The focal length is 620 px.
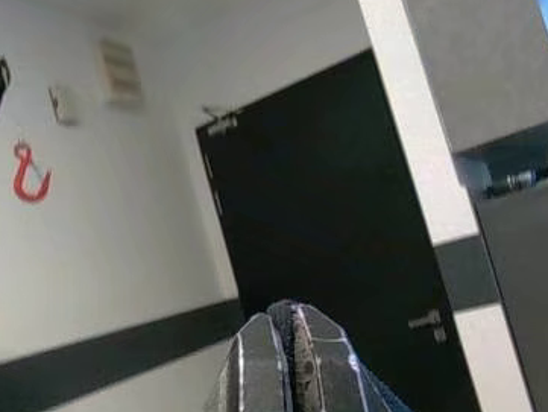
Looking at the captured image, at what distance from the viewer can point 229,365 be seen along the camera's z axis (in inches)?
3.22

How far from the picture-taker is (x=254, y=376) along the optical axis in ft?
0.26

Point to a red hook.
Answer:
[29, 174]

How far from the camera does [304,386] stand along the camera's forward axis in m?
0.08

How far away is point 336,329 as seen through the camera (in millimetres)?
92
